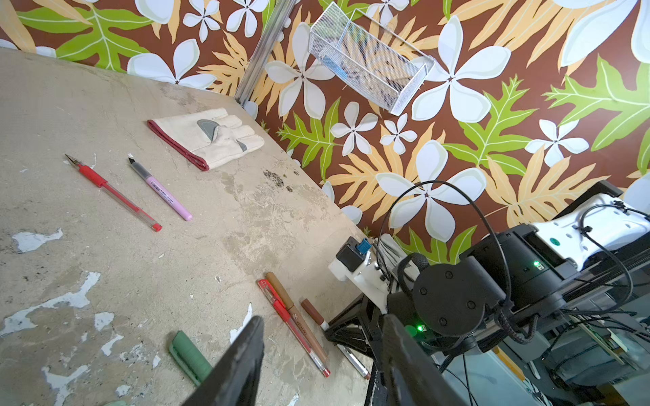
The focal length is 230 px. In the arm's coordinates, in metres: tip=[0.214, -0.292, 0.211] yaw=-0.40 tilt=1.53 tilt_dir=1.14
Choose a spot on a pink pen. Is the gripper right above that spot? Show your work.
Pink pen: pixel (143, 172)
Where the gripper would land: below the image
Error right in the image ≈ -0.184 m
Error up in the image ≈ 0.249 m
Image right, in the arm's axes = (cos(yaw), sin(yaw)) = (cos(-0.40), sin(-0.40)) = (0.921, -0.389)
Image up, in the arm's axes = (-sin(yaw), cos(yaw)) = (0.389, 0.921)
Move = error right * image right + error up * image up = -0.184 * (0.921, -0.389) + 0.249 * (0.389, 0.921) = (-0.073, 0.301) m
Target = tip + move = (0.214, -0.292) + (-0.073, 0.301) = (0.141, 0.009) m
Distance to move = sqrt((-0.073)^2 + 0.301^2) = 0.310 m
Lined up (within 0.02 m)? 0.310 >= 0.02, so no
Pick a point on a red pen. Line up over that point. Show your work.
Red pen: pixel (86, 171)
Where the gripper would land: below the image
Error right in the image ≈ -0.221 m
Error up in the image ≈ 0.205 m
Image right, in the arm's axes = (cos(yaw), sin(yaw)) = (cos(-0.40), sin(-0.40)) = (0.921, -0.389)
Image up, in the arm's axes = (-sin(yaw), cos(yaw)) = (0.389, 0.921)
Move = error right * image right + error up * image up = -0.221 * (0.921, -0.389) + 0.205 * (0.389, 0.921) = (-0.124, 0.275) m
Target = tip + move = (0.214, -0.292) + (-0.124, 0.275) = (0.090, -0.017) m
Distance to move = sqrt((-0.124)^2 + 0.275^2) = 0.302 m
Lined up to begin with (within 0.02 m)? 0.302 >= 0.02, so no
